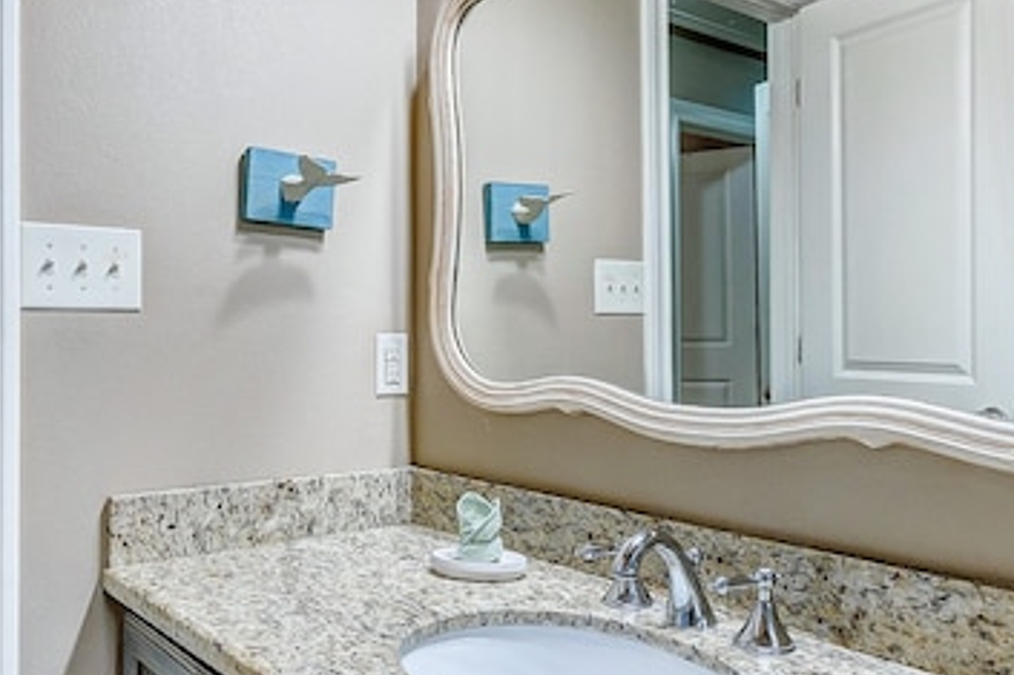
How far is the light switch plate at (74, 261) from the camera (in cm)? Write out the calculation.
Opposite edges: (19, 266), (142, 266)
Physical size ≈ 17.4 cm
Apparent size = 142 - 19 = 123 px
Focal length ≈ 890 px
Depth = focal length × physical size / apparent size = 890 × 17.4 / 123 = 125.9 cm
